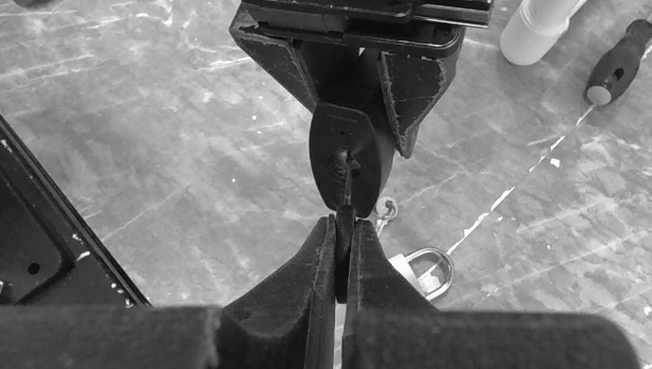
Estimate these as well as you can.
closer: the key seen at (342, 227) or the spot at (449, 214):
key seen at (342, 227)
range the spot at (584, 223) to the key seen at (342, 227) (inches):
9.2
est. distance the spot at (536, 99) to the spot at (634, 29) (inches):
3.8
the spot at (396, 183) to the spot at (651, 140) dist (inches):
7.7
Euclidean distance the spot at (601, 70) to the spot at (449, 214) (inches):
6.0
